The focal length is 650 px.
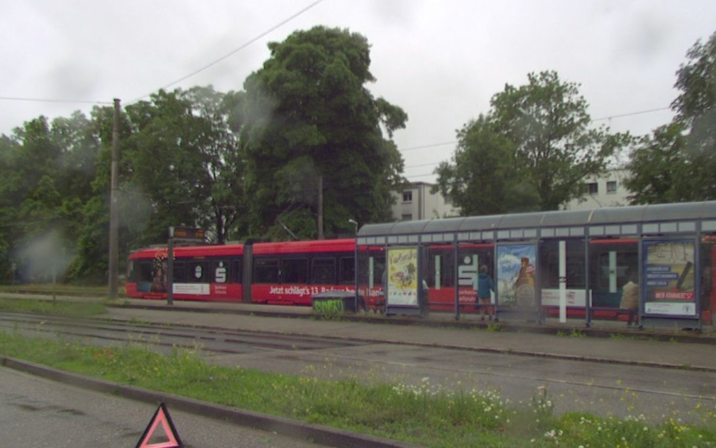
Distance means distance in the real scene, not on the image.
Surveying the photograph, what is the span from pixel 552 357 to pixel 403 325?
6811 millimetres

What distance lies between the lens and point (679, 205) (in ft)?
163

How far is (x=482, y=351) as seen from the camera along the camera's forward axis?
14631 mm

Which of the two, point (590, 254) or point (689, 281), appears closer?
point (689, 281)

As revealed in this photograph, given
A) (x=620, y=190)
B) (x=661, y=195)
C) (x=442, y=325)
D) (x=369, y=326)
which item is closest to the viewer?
(x=442, y=325)

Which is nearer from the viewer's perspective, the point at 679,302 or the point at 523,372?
the point at 679,302

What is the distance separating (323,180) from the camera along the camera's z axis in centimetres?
4903

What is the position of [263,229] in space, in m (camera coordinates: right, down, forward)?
(-7.19, 0.45, 49.60)

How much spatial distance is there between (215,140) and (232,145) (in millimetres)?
3080

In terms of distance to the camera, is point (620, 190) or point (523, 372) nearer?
point (523, 372)

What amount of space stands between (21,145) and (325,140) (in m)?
48.2

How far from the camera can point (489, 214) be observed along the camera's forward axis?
166 feet

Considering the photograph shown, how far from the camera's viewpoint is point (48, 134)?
77.3 m

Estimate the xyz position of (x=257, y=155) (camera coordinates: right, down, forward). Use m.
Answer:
(-6.80, -4.48, 44.47)

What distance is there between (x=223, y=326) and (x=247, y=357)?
921 centimetres

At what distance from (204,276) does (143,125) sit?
84.5 ft

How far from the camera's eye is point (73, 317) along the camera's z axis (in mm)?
26876

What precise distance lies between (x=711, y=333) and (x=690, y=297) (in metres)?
0.88

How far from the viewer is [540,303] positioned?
17.3 metres

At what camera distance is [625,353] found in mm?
13315

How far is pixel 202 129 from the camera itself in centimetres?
5322

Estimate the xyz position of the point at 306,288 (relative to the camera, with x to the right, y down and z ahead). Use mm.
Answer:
(-2476, 2990, 31038)

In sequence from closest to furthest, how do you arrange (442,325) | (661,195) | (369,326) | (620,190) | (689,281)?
(689,281) < (442,325) < (369,326) < (661,195) < (620,190)
